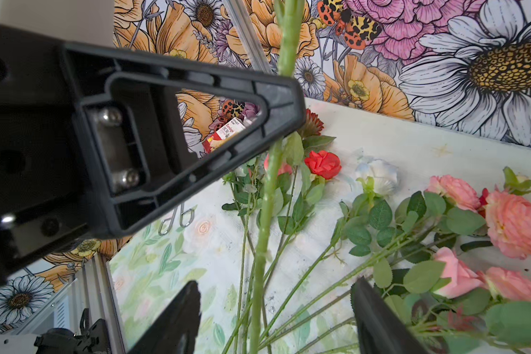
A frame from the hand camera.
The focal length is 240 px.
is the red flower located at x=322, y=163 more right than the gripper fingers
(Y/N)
Y.
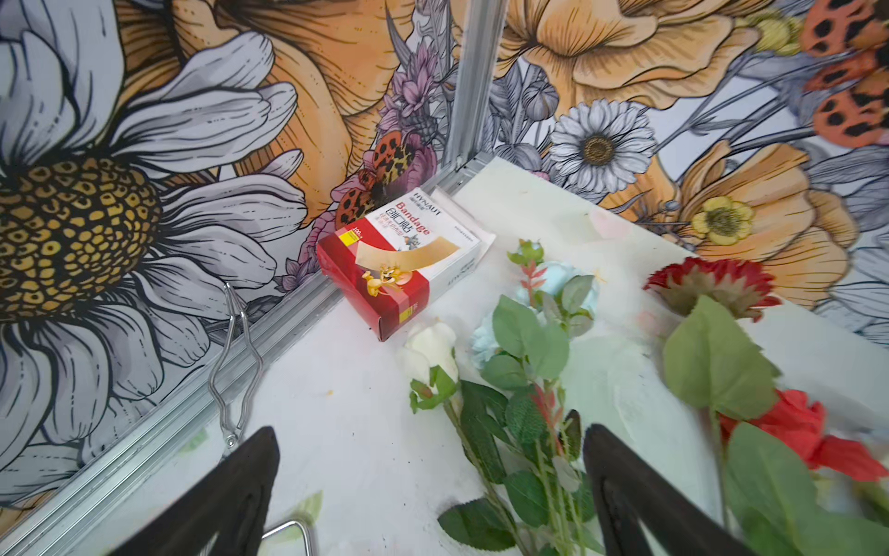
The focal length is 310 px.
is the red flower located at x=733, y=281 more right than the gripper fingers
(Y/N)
Y.
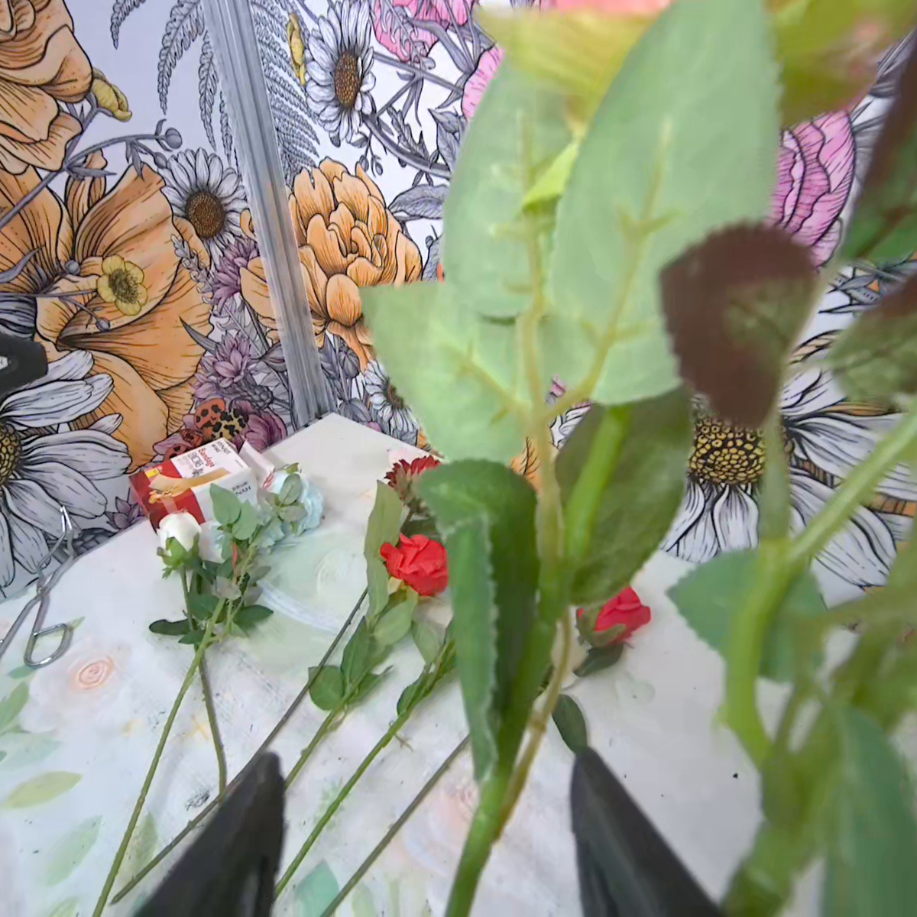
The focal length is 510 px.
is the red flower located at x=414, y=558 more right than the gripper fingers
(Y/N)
N.
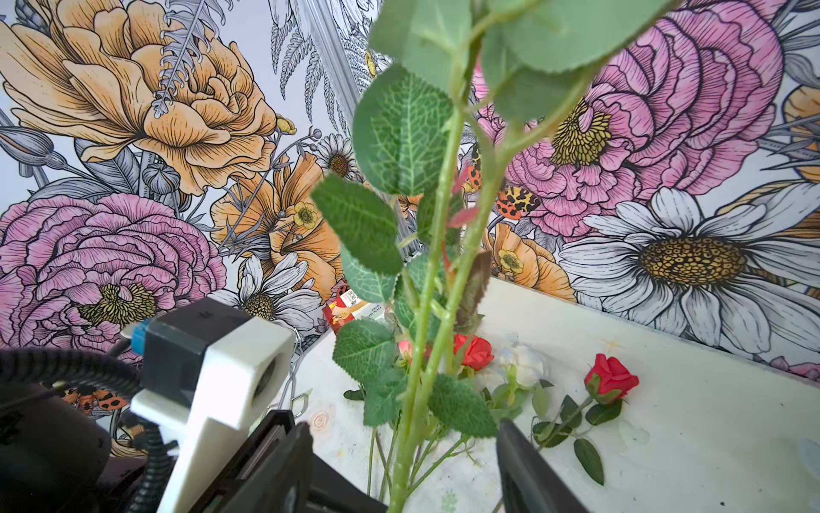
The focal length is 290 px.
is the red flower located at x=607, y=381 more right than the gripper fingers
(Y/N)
Y.
